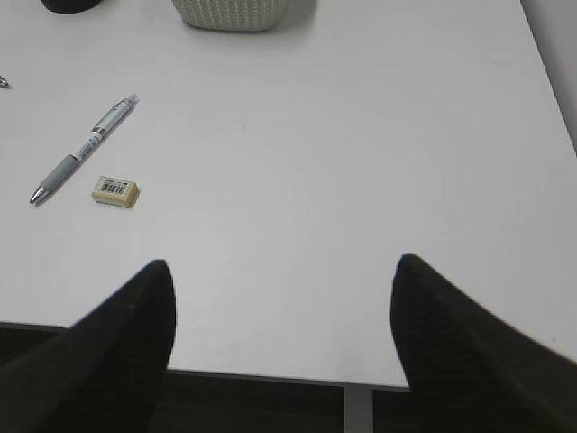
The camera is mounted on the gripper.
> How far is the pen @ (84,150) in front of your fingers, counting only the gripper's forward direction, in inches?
11.8 inches
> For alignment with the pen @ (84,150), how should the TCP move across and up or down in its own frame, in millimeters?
left: 182 millimeters and down: 56 millimeters
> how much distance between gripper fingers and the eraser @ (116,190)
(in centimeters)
30.3 centimeters
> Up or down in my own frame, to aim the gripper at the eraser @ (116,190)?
down
